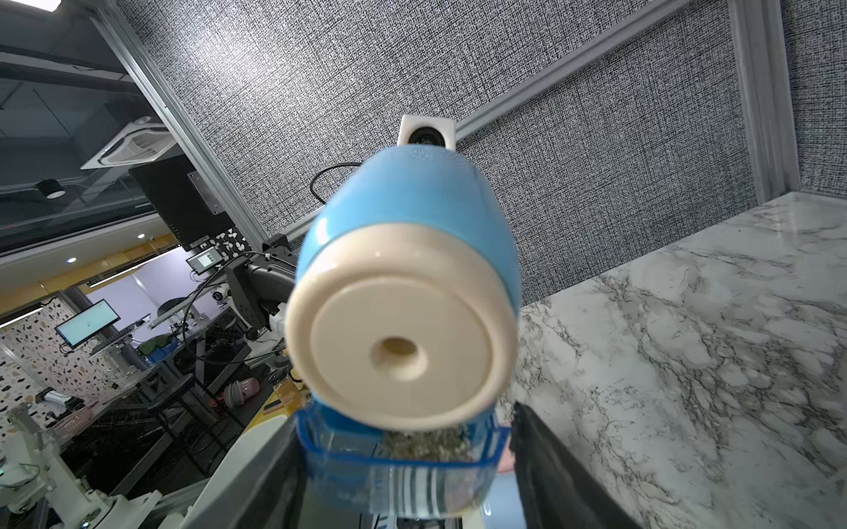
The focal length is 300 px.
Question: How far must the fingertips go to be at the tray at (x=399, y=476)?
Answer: 1.7 cm.

